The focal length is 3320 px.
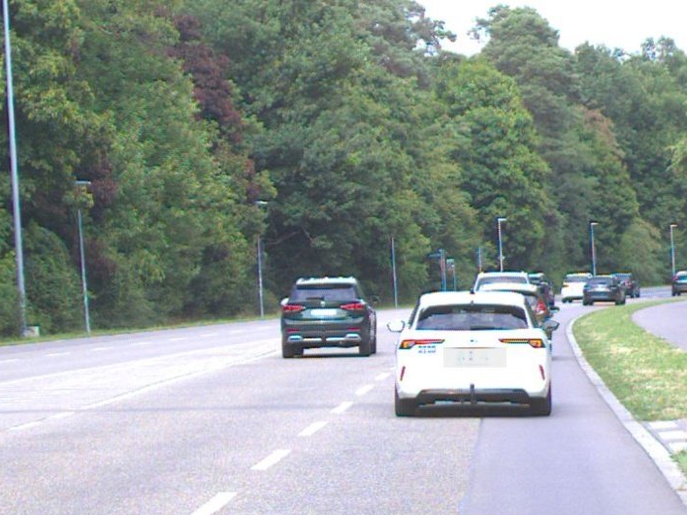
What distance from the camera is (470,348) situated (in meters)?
36.2

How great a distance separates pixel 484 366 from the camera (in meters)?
36.2

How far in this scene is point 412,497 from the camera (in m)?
24.0

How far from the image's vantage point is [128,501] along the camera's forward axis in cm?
2384

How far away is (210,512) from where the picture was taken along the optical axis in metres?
22.8
